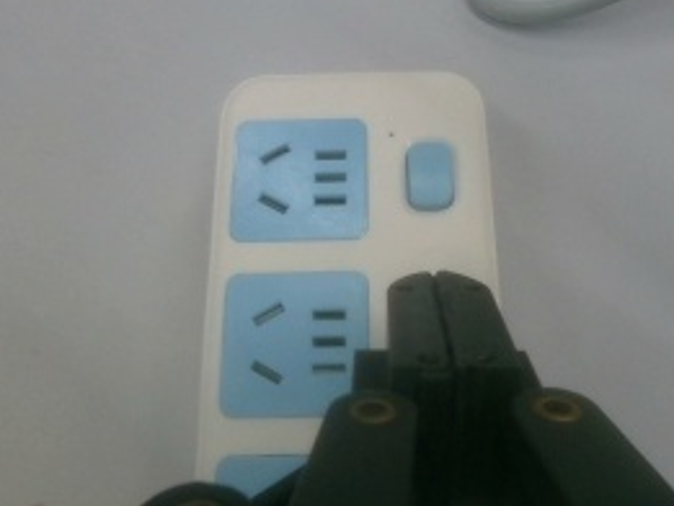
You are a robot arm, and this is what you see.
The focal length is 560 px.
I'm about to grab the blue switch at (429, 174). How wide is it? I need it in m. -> 0.012 m
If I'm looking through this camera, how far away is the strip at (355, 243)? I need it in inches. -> 5.4 in
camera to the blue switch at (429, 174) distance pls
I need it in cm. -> 14.2 cm
